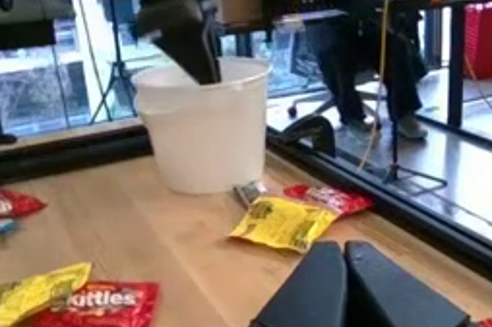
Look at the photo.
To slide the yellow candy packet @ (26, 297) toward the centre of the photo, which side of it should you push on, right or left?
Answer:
left
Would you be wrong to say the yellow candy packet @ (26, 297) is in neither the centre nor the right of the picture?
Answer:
no
